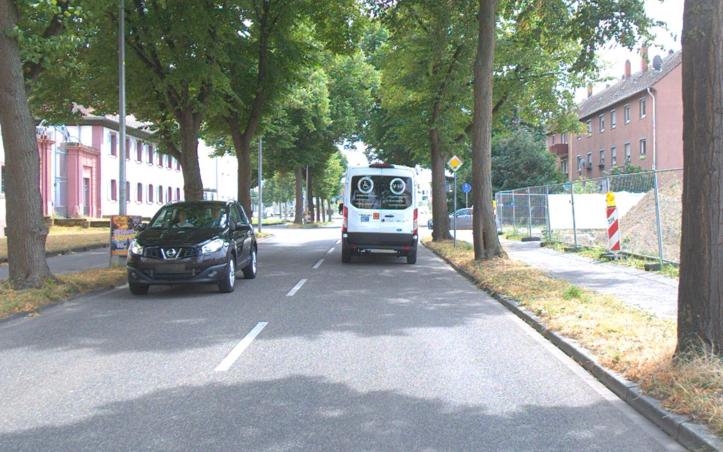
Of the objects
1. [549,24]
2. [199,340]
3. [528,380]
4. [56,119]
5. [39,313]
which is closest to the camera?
[528,380]

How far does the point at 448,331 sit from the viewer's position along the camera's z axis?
9591 mm

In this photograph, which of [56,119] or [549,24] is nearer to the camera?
[549,24]

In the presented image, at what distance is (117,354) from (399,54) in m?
27.0

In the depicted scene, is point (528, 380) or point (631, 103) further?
point (631, 103)

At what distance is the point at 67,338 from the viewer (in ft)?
31.2

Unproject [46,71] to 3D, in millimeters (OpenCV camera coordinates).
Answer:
(-5301, -2476, 13341)

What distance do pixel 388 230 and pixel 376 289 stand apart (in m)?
5.18

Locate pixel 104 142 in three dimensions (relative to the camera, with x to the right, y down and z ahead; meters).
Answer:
(-17.32, -5.39, 53.39)

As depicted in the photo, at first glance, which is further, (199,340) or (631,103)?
(631,103)

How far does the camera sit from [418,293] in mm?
13809

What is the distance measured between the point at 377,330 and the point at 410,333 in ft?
1.45

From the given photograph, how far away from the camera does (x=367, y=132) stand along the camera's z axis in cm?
6477

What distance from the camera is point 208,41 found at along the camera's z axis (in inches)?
954

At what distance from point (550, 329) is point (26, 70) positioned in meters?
9.35

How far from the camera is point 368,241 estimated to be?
19.5 m

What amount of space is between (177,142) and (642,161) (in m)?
38.9

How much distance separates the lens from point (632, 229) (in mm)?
32057

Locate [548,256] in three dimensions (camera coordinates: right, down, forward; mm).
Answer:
(5155, 810, 21463)

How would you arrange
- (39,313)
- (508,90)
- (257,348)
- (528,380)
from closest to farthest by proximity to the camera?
(528,380), (257,348), (39,313), (508,90)

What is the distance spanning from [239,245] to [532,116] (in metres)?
20.5

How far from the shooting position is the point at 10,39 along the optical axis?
39.9 feet

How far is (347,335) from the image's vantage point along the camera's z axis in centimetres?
929
